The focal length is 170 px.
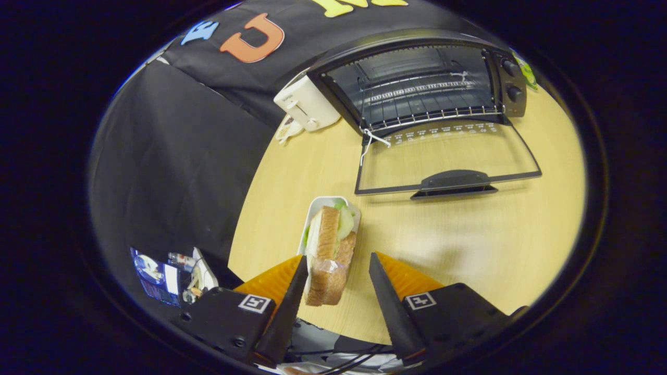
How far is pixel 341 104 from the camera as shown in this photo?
24.0 cm

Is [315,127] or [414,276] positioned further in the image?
[315,127]

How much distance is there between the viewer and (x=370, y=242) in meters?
0.22

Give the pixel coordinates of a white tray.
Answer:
(322, 202)

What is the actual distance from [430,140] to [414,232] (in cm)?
17.6

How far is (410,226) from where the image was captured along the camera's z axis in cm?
20.3

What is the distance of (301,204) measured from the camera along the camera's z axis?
0.34m

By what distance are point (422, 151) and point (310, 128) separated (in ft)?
0.95

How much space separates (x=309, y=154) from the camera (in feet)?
1.34

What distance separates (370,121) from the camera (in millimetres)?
288

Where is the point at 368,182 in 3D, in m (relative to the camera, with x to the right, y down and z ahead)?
(0.050, -0.015, 0.271)

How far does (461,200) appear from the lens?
177mm

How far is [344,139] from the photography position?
0.36m

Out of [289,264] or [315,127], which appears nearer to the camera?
[289,264]

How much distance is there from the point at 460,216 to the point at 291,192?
338mm

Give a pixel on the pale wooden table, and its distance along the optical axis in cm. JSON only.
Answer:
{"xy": [469, 240], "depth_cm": 14.8}

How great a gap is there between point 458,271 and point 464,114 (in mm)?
285

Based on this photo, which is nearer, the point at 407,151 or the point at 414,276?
the point at 414,276

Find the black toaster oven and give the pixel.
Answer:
[417,86]

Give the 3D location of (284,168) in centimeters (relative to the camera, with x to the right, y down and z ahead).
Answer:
(-15.0, -7.0, 45.0)

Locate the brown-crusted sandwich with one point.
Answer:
(329, 249)
